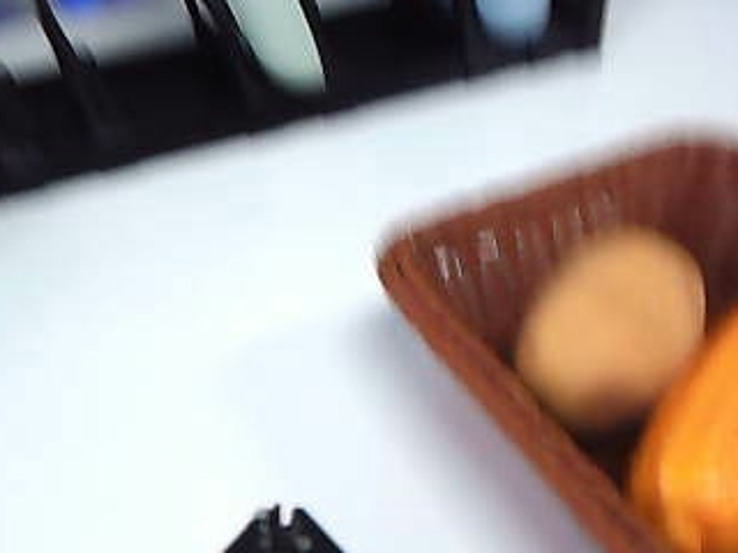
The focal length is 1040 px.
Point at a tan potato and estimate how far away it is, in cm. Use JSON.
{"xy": [616, 321], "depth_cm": 36.9}
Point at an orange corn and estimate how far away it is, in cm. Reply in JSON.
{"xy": [718, 448], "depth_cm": 34.5}
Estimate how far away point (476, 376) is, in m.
0.373
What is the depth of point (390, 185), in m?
0.586
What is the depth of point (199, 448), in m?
0.444
